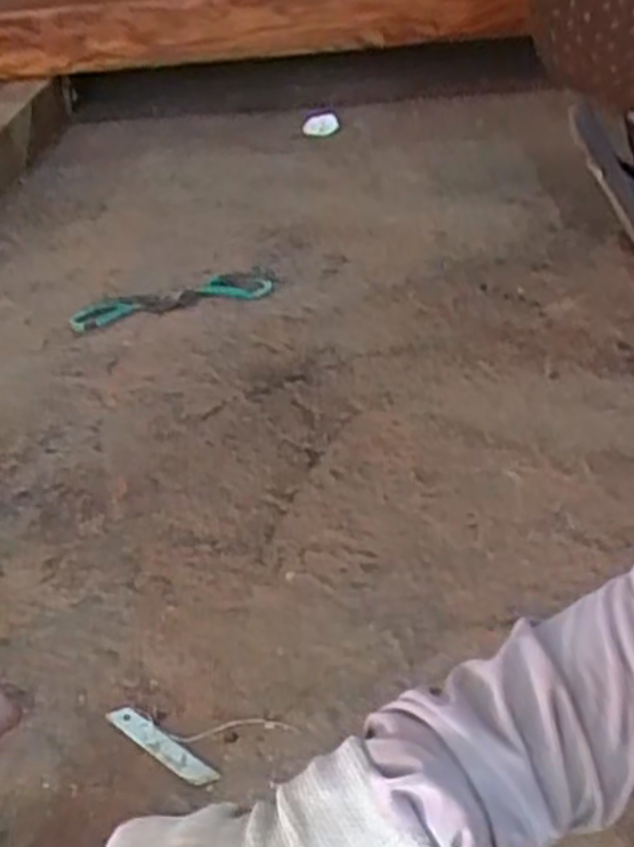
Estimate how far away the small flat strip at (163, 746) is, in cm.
63.3
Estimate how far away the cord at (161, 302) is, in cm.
117.4
